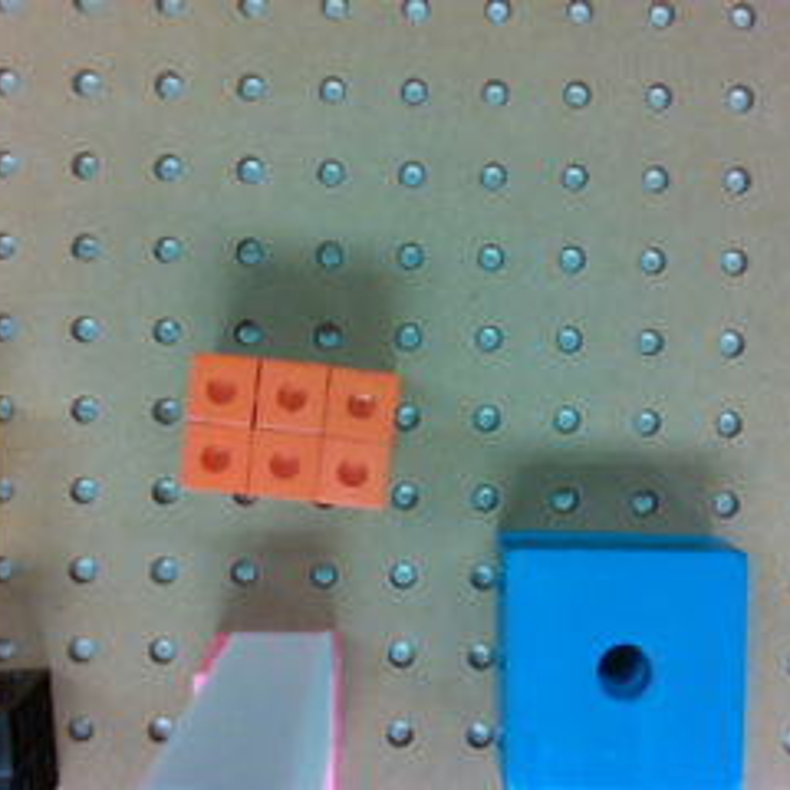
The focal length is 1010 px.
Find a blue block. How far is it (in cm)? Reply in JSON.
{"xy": [620, 627], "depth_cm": 29.1}
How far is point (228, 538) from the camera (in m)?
0.320
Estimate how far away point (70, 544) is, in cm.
32.0
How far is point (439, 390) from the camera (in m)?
0.318
